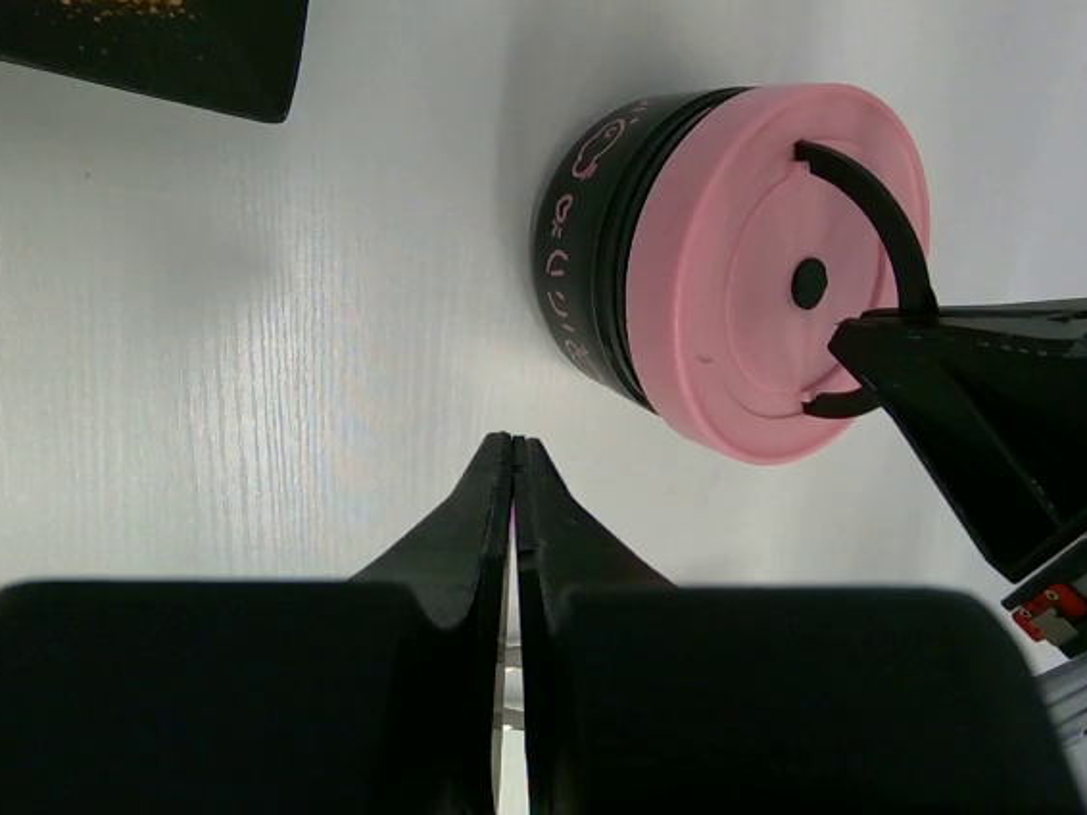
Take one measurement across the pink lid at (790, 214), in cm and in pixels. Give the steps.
Real size ~ 11.5 cm
Endpoints: (691, 436), (847, 87)
Size in pixels = sqrt((847 - 691)**2 + (436 - 87)**2) = 382 px
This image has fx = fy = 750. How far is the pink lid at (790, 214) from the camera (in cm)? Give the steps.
Depth = focal length * real size / size in pixels = 750 * 11.5 / 382 = 22.6 cm
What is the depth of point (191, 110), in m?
0.216
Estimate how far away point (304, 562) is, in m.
0.269
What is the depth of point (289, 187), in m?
0.235
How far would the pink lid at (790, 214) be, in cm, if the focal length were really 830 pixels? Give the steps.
Depth = focal length * real size / size in pixels = 830 * 11.5 / 382 = 25.0 cm
